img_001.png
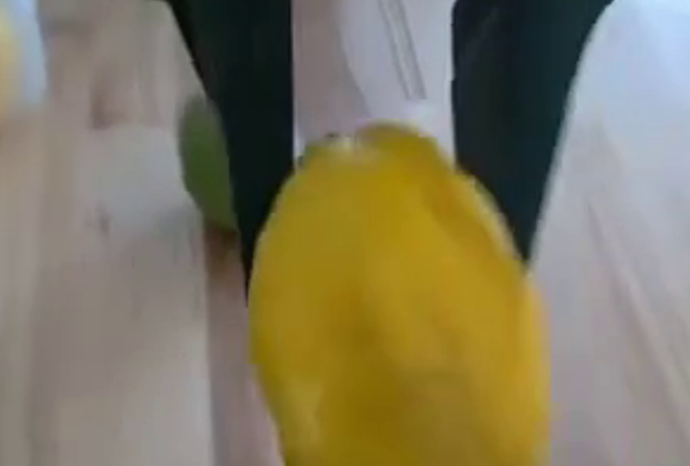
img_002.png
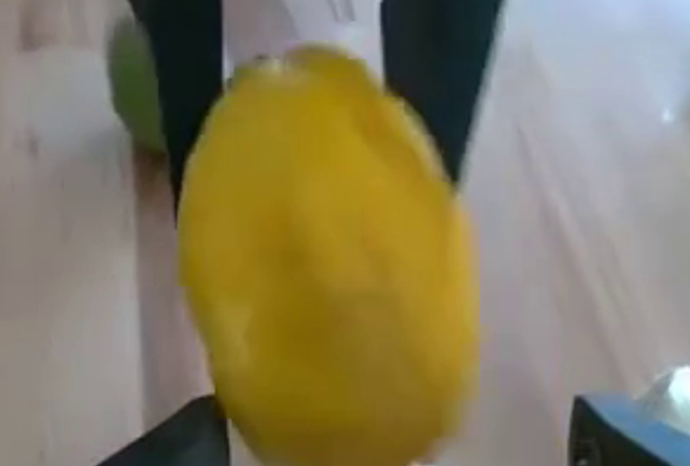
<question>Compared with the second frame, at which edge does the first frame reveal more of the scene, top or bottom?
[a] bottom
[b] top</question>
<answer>b</answer>
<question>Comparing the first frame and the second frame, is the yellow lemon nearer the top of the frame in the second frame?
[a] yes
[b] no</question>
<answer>a</answer>
